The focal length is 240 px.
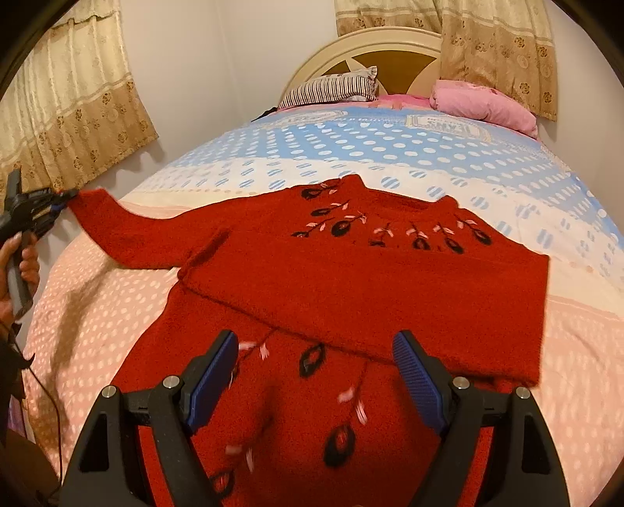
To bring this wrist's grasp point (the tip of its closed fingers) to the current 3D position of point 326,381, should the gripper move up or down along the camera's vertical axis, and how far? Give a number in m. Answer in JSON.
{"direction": "down", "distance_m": 0.040}

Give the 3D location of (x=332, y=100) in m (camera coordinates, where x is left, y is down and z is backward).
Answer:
(-0.112, -1.029, -1.191)

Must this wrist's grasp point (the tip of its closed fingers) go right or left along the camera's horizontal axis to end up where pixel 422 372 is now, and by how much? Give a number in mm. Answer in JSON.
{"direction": "right", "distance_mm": 39}

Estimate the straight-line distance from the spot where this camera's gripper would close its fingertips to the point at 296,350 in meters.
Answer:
0.053

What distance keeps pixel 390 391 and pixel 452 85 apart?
1476mm

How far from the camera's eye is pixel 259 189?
0.405m

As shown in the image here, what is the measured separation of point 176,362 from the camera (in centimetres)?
17.4

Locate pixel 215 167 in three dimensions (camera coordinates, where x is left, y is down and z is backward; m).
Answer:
(0.260, -0.271, -0.558)

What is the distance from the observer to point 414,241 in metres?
0.239

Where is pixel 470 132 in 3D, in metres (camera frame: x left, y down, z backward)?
(-0.525, -0.462, -0.578)

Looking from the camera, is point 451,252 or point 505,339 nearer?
point 505,339

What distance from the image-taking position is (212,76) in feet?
4.720

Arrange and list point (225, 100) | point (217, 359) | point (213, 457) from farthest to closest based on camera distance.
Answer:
1. point (225, 100)
2. point (213, 457)
3. point (217, 359)

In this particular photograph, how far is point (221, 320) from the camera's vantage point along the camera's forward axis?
0.663ft

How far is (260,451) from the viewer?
0.394 feet

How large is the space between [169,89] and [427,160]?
1.931m

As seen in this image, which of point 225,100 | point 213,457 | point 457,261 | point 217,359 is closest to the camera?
point 217,359

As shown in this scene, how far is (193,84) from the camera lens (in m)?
1.336

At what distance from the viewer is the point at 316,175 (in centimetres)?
39.5

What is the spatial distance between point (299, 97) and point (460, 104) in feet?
3.222

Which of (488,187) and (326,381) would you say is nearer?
(326,381)

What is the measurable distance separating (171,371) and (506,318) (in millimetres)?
287

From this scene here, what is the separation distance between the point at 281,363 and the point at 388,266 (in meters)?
0.129

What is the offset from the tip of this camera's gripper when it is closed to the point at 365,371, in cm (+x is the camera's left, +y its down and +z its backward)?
(-3.5, 3.4, -2.5)

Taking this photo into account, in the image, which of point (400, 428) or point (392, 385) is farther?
point (392, 385)

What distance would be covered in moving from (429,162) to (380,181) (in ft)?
0.508

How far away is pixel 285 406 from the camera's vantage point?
0.142m
